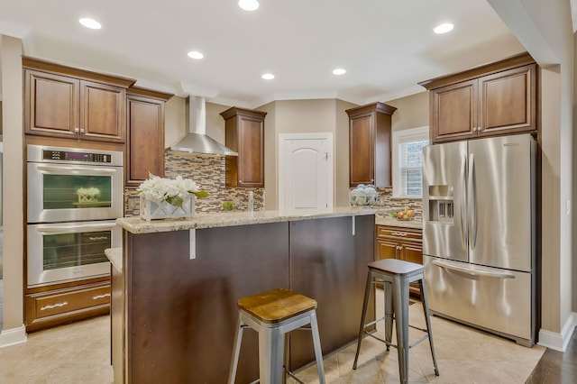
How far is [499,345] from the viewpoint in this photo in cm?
263

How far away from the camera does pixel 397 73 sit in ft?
12.6

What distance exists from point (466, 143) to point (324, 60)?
1778 millimetres

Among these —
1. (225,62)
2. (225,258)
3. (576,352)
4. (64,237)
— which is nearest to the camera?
(225,258)

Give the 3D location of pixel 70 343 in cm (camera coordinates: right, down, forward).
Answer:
(-195, 136, 270)

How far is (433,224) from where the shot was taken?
3139 millimetres

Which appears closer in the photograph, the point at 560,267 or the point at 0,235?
the point at 560,267

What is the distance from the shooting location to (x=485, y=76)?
294 centimetres

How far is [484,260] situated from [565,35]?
215 cm

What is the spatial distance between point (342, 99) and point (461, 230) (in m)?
2.66

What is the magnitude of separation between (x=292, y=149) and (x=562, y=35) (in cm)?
320

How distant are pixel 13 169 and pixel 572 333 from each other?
5349mm

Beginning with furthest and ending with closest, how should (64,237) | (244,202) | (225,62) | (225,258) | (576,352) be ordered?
(244,202) > (225,62) > (64,237) > (576,352) > (225,258)

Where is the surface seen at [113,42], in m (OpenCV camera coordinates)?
(-1.78, -1.51, 3.05)

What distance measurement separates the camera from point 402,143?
4.55 m

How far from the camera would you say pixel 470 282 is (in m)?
2.88

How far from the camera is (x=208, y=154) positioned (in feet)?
15.7

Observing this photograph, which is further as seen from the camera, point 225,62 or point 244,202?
point 244,202

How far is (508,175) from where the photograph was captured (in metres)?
2.64

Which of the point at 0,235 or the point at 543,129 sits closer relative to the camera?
the point at 543,129

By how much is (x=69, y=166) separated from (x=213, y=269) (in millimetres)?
2242

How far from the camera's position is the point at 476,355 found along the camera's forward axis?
2.47 metres

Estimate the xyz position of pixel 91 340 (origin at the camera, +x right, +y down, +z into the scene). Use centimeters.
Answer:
(-180, 136, 275)
